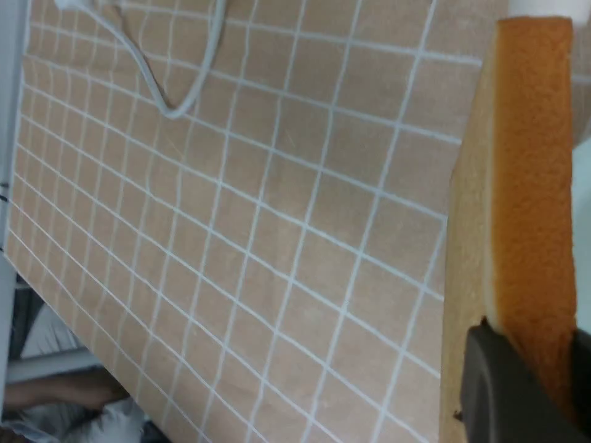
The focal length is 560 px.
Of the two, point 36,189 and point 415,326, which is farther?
point 36,189

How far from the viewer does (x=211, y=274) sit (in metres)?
0.447

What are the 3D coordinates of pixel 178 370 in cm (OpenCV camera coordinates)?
(-10.1, 12.9, 48.2)

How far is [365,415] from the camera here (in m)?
0.334

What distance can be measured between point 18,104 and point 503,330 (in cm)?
79.6

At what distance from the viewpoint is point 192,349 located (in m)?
0.466

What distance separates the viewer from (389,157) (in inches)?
12.56

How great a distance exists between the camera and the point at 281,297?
0.388m

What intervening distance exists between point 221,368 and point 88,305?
0.792 feet

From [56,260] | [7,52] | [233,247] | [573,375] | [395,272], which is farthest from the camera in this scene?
[7,52]

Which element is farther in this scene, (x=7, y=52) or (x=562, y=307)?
(x=7, y=52)

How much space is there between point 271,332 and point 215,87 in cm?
19.5

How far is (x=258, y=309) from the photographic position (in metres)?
0.405

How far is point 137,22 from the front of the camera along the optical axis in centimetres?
52.4

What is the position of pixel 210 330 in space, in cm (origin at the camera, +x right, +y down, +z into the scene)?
(-6.9, 8.8, 45.0)

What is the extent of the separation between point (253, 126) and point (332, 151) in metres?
0.081

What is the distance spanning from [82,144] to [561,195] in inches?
23.28

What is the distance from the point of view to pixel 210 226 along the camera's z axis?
1.469 ft

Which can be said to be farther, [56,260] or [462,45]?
[56,260]

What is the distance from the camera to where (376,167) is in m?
0.326

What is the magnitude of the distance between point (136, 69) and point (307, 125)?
23.7cm

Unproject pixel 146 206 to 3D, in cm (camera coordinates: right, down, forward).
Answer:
(-13.8, -1.4, 51.9)

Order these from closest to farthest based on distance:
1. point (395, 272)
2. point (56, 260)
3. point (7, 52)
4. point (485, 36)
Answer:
1. point (485, 36)
2. point (395, 272)
3. point (56, 260)
4. point (7, 52)
